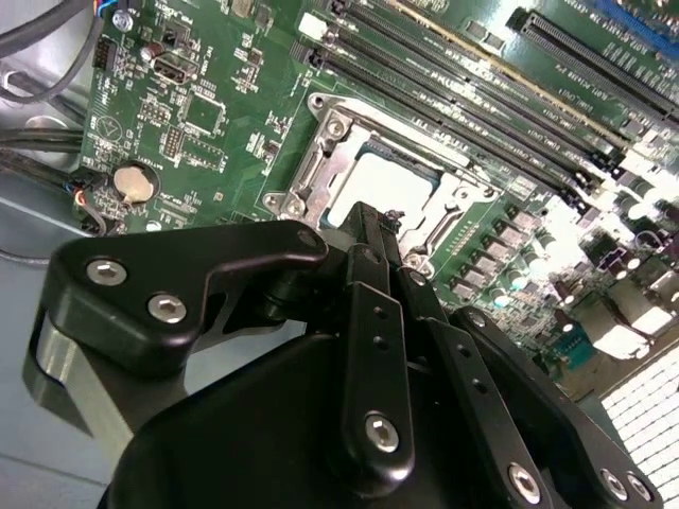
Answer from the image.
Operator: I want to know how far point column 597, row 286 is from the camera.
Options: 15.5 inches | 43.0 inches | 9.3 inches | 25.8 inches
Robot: 9.3 inches
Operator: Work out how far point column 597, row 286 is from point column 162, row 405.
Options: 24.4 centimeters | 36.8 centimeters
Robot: 24.4 centimeters
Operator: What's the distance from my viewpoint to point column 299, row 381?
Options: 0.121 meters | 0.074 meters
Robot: 0.074 meters
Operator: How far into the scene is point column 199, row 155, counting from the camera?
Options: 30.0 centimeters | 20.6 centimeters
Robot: 20.6 centimeters
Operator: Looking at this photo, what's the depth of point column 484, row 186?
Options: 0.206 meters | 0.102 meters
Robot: 0.206 meters
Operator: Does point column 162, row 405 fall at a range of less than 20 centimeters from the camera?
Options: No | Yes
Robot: Yes
